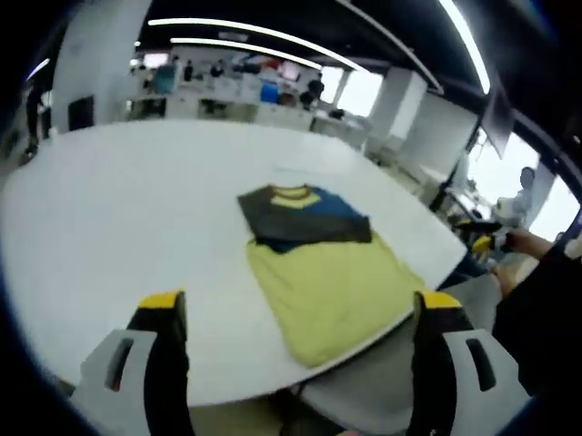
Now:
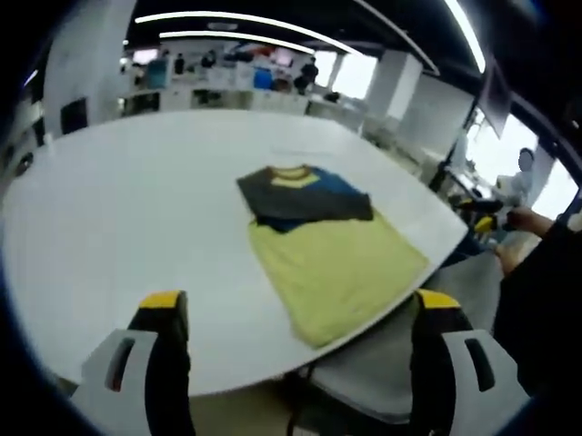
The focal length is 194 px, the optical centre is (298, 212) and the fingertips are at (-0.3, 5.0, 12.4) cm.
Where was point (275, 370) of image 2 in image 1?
[269, 385]
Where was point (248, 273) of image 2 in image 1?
[245, 292]
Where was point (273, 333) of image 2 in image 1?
[267, 352]
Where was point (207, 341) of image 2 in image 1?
[206, 353]
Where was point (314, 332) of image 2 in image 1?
[307, 353]
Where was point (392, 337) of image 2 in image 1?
[384, 359]
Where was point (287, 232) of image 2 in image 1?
[286, 252]
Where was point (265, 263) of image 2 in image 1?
[262, 283]
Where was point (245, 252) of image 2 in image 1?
[243, 272]
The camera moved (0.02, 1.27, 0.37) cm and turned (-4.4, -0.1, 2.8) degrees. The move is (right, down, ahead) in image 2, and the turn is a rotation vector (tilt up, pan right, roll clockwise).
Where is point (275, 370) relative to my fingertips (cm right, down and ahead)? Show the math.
Same point in image 1: (269, 385)
Lens distortion: too large to triangulate
Depth by eye ≈ 18.1 cm
Right of the camera ≈ -2.8 cm
Down from the camera ≈ 19.7 cm
Offset = (right, down, depth) − fingertips = (-2.8, 19.7, 18.1) − (-0.3, 5.0, 12.4) = (-2.5, 14.7, 5.7) cm
Is that point where the fingertips would close? no
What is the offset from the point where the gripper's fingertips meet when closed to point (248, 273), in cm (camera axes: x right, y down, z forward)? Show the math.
Same point in image 1: (245, 292)
Lens distortion: small
Without the rotation = (245, 292) rotated by (4.4, 0.1, -2.8) degrees = (250, 277)
Parallax in y = 277 − 273 = 4 px, too small to triangulate
Depth by eye ≈ 28.2 cm
Right of the camera ≈ -7.7 cm
Down from the camera ≈ 9.4 cm
Offset = (right, down, depth) − fingertips = (-7.7, 9.4, 28.2) − (-0.3, 5.0, 12.4) = (-7.4, 4.4, 15.8) cm
Is that point where the fingertips would close? no
